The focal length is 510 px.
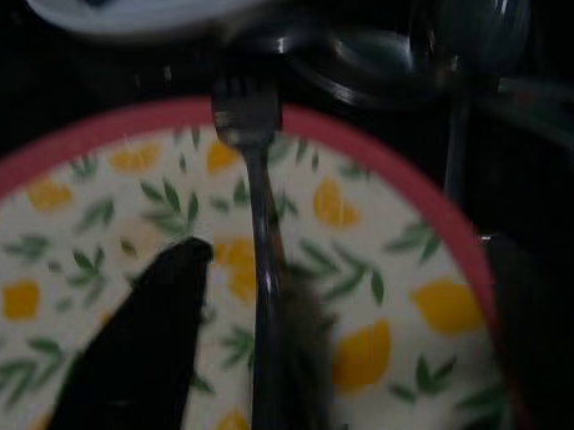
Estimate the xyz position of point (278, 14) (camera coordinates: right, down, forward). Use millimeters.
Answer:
(-4, -89, 220)

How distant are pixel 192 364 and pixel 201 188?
0.094 metres

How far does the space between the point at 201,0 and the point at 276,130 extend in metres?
0.099

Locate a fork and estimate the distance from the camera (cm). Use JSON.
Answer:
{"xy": [258, 223], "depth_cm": 14.9}

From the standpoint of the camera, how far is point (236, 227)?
15.7cm

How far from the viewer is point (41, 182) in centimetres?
18.6

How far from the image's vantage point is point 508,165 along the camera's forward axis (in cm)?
15.8

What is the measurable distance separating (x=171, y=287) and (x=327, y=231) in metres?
0.066

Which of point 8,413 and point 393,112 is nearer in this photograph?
point 8,413

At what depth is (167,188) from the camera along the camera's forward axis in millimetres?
177

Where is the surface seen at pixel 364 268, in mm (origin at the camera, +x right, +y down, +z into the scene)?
(21, 15, 141)

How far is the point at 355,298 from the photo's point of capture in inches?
5.41

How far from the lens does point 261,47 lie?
0.674 ft

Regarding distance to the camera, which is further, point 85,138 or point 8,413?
point 85,138

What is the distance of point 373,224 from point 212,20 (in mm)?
136

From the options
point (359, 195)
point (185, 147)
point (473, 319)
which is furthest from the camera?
point (185, 147)

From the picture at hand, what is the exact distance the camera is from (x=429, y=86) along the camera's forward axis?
0.175 m

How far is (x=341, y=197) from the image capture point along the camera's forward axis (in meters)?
0.152
